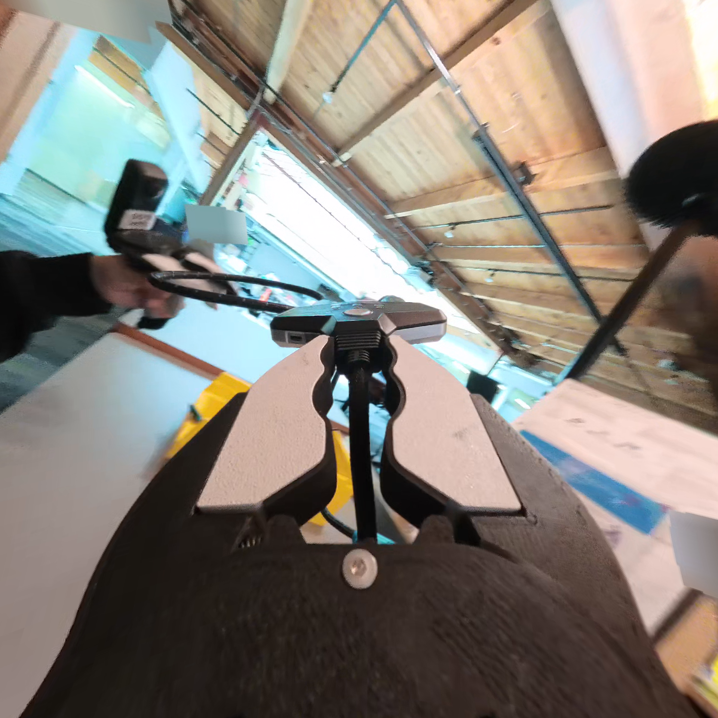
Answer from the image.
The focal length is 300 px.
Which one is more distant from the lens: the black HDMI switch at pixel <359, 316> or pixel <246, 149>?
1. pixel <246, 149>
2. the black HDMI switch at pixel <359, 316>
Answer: 1
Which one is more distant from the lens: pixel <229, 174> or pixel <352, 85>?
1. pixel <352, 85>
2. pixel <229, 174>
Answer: 2
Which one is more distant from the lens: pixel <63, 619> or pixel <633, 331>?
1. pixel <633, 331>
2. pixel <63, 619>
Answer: 1
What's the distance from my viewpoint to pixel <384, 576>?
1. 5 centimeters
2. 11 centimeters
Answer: 1
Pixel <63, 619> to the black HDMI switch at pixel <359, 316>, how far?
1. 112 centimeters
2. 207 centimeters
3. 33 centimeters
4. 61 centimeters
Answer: 3
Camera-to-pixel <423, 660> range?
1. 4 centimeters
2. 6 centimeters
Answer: 1
